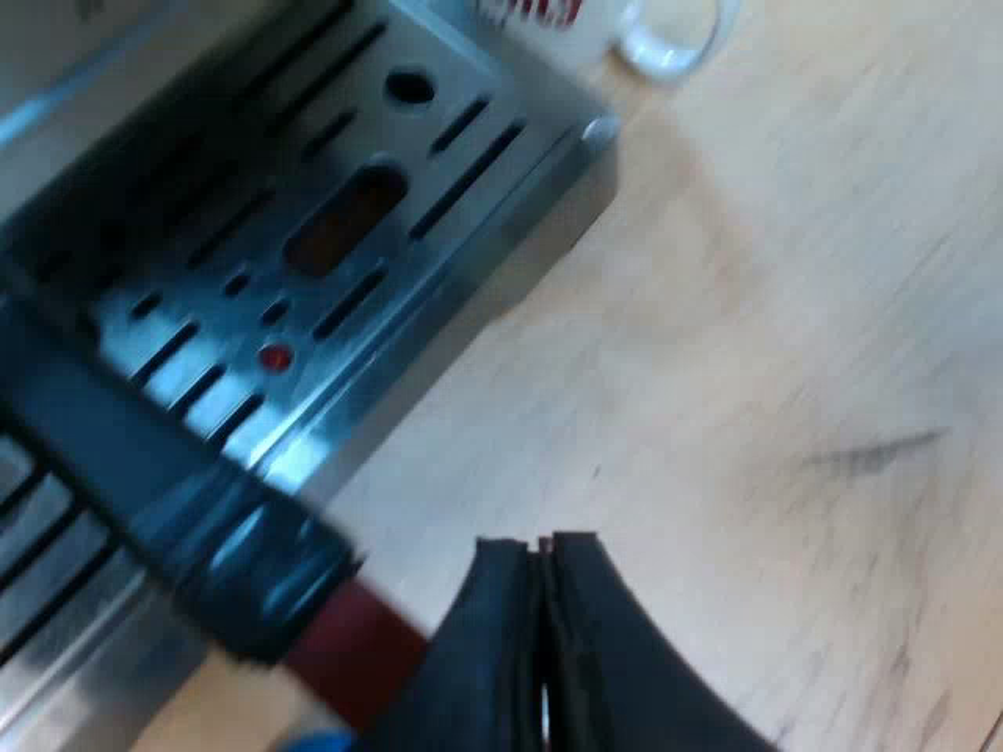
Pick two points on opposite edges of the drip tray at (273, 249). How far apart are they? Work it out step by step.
Actual size ≈ 13.3 cm
Edge pixels: (191, 75), (467, 342)
Apparent size = √((467 − 191)² + (342 − 75)²) = 384 px
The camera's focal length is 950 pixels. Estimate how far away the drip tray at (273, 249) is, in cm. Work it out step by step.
Distance from the camera = focal length × actual size / apparent size = 950 × 13.3 / 384 = 32.9 cm
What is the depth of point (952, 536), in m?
0.38
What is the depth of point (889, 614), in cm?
36.8
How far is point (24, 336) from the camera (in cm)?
15.1
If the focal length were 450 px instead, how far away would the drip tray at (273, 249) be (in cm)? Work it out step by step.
Distance from the camera = focal length × actual size / apparent size = 450 × 13.3 / 384 = 15.6 cm
